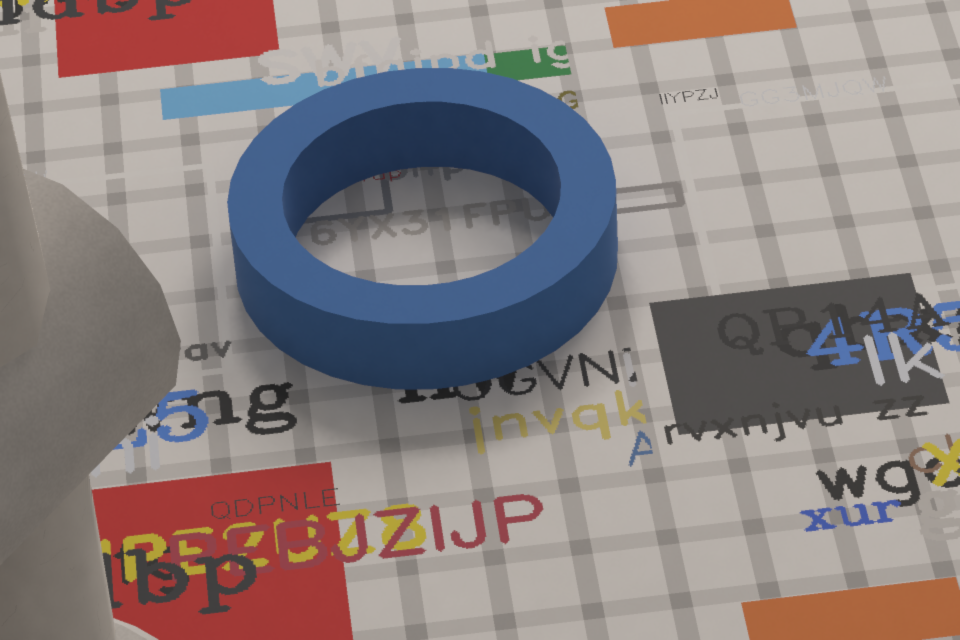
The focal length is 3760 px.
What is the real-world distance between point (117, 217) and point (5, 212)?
309mm

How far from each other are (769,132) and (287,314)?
159 millimetres

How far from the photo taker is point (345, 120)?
3.431ft

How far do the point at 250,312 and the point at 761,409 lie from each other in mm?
143

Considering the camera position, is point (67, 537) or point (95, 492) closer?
point (67, 537)

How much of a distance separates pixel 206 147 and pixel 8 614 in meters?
0.294

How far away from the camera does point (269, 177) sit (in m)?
1.029

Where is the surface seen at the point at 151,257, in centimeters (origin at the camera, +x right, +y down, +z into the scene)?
(-9.1, -1.7, 104.4)

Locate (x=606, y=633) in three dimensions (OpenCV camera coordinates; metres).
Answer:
(0.031, 0.078, 0.933)

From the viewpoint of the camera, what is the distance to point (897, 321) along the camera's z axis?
3.315 feet

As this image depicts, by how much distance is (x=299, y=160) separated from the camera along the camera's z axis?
1037mm

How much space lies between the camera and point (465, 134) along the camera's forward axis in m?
1.056

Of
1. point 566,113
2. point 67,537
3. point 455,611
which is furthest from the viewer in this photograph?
point 566,113

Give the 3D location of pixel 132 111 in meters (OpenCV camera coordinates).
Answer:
(-0.101, -0.060, 1.091)

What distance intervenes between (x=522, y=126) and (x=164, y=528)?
16.0 cm

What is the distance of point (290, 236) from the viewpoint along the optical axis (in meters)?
1.011

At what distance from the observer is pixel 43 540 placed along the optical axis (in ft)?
2.623

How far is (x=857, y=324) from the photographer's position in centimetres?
101.0

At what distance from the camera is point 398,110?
1.051 metres

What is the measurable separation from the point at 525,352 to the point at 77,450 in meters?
0.240

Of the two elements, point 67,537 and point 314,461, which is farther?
point 314,461

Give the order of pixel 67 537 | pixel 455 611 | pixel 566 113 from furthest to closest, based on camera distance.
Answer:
pixel 566 113 > pixel 455 611 > pixel 67 537
